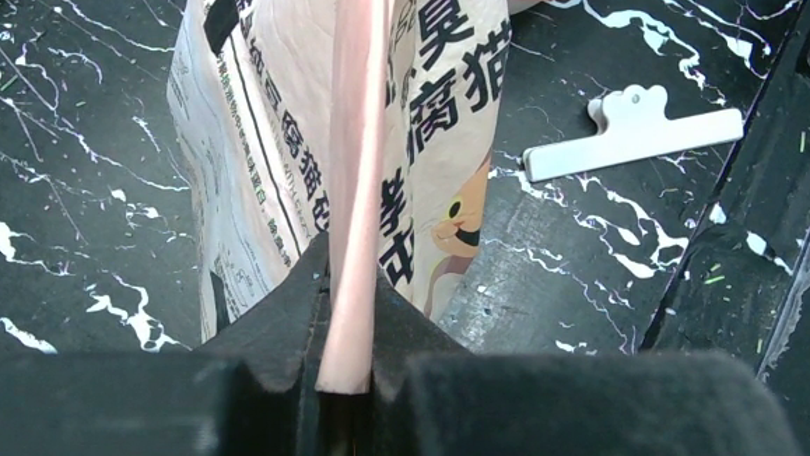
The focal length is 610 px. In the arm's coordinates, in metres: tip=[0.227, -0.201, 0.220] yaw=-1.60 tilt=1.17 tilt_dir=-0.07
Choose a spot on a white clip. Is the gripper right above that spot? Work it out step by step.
White clip: at (638, 136)
Where the gripper would land: (340, 249)
Error right in the image ≈ 0.202 m
Error up in the image ≈ 0.109 m
Image right, in the arm's axes = (cos(yaw), sin(yaw)) = (cos(-1.60), sin(-1.60)) = (-0.029, -1.000)
Image up, in the arm's axes = (-sin(yaw), cos(yaw)) = (1.000, -0.029)
Move = error right × image right + error up × image up = 0.202 × (-0.029, -1.000) + 0.109 × (1.000, -0.029) = (0.103, -0.205) m
Goal = tip + move = (0.227, -0.201) + (0.103, -0.205) = (0.330, -0.406) m
Length of the move = √(0.103² + (-0.205)²) = 0.229 m
Lined up (within 0.02 m)? 0.229 ≥ 0.02, so no
